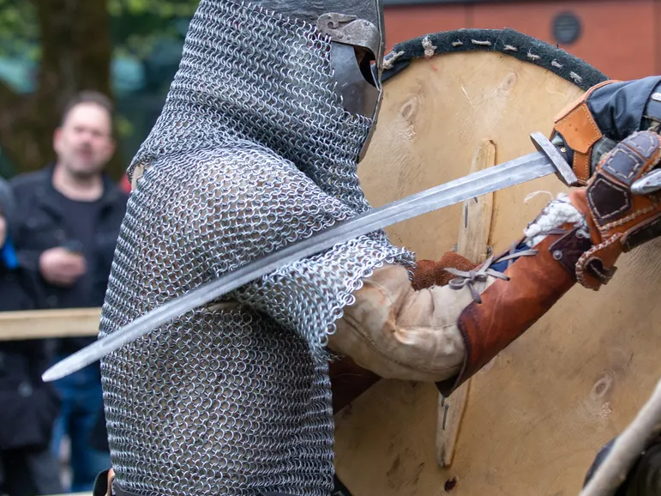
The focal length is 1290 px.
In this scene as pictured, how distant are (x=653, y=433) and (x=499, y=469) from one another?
0.89 metres

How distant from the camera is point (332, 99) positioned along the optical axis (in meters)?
2.83

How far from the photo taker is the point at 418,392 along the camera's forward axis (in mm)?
3160

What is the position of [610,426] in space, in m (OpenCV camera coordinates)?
(0.62, 0.40, 2.84)

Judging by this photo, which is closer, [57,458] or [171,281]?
[171,281]

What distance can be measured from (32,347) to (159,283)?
3209mm

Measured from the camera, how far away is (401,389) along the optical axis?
318 centimetres

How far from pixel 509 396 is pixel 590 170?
0.61m

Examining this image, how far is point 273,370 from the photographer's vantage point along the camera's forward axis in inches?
107

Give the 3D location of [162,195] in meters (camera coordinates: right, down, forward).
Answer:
(-0.35, -0.11, 2.74)

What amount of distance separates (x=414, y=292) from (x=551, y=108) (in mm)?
624

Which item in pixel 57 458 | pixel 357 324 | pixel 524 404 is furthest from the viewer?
pixel 57 458

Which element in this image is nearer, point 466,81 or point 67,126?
point 466,81

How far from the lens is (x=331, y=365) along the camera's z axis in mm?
3098

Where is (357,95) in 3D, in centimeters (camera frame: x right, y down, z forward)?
(6, -34, 287)

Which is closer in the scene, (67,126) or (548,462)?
(548,462)

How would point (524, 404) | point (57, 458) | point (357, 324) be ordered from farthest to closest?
point (57, 458) > point (524, 404) > point (357, 324)

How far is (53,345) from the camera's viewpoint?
589cm

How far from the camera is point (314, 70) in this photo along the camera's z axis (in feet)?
9.25

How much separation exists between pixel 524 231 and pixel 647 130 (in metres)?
0.40

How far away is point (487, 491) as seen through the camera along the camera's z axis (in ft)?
9.91

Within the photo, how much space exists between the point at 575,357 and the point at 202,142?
0.97 m

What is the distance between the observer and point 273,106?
9.25 feet
